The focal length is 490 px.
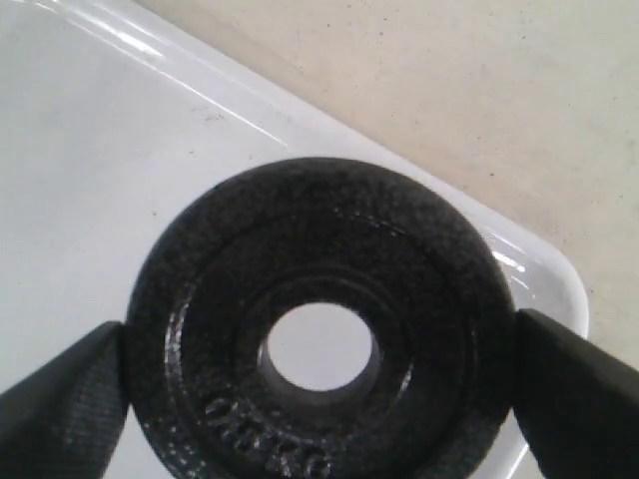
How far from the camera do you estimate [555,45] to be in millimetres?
191

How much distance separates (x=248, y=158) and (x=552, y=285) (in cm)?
12.4

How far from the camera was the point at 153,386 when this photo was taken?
0.094 m

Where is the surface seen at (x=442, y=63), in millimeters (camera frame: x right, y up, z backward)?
(48, 60, -191)

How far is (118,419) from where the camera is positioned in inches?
3.71

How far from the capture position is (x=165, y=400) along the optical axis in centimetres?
9.3

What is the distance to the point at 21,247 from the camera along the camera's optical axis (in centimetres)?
19.1

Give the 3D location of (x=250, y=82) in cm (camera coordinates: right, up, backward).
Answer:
(-2.6, 5.3, -19.2)

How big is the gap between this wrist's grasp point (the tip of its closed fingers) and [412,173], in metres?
0.093

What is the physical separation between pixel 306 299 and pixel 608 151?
0.495 ft

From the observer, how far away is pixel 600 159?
0.187m

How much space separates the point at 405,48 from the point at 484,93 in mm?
35

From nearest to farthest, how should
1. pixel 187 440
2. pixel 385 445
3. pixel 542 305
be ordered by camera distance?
pixel 385 445 < pixel 187 440 < pixel 542 305

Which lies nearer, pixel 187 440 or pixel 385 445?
pixel 385 445

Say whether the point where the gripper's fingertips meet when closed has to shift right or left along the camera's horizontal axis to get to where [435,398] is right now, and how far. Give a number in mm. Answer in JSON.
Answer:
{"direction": "right", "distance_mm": 21}

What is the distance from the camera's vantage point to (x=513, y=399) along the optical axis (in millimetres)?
100

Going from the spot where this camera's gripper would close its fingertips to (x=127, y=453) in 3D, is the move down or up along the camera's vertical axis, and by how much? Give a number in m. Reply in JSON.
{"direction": "down", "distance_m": 0.055}

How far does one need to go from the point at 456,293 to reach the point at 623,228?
0.417ft

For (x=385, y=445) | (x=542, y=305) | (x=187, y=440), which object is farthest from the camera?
(x=542, y=305)

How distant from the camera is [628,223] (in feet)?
0.609

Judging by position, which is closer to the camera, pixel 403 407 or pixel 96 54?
pixel 403 407

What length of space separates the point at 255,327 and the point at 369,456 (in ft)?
0.123

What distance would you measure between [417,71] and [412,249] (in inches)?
4.63

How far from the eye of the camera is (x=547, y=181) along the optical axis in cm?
18.8

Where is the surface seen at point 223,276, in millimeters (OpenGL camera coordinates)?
(-18, -11, -93)

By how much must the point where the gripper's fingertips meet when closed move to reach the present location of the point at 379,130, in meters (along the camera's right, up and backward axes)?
(0.022, 0.068, -0.070)

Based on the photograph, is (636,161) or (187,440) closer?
(187,440)
